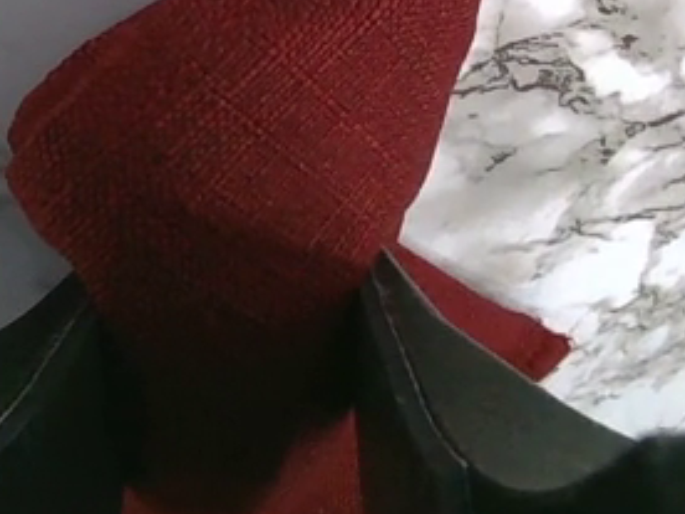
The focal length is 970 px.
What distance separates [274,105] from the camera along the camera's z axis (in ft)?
0.372

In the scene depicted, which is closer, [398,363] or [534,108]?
[398,363]

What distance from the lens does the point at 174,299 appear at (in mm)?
121

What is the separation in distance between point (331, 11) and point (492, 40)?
0.221ft

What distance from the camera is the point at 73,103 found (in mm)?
109

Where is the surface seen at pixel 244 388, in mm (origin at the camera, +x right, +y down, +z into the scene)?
(-13, 17, 132)

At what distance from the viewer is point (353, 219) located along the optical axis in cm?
12.7

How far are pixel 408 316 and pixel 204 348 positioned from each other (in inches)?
1.17

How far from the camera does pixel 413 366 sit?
97 mm

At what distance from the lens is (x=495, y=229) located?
20.9 cm

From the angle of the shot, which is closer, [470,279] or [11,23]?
[11,23]

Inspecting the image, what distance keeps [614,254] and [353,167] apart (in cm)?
14.0

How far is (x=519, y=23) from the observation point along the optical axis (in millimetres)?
175

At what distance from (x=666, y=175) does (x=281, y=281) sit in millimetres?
144

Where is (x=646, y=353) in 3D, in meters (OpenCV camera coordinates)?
(0.088, 0.027, 0.291)

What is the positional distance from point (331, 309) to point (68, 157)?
0.133 ft

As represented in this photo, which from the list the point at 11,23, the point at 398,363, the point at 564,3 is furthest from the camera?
the point at 564,3

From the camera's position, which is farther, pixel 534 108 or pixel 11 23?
pixel 534 108

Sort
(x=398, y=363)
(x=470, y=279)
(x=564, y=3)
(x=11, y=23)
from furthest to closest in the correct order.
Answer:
(x=470, y=279)
(x=564, y=3)
(x=11, y=23)
(x=398, y=363)

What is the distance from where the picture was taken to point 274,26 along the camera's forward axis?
111mm

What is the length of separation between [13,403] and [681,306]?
238 millimetres

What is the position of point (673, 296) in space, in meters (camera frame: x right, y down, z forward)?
(0.093, 0.010, 0.281)

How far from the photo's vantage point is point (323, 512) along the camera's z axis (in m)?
0.160
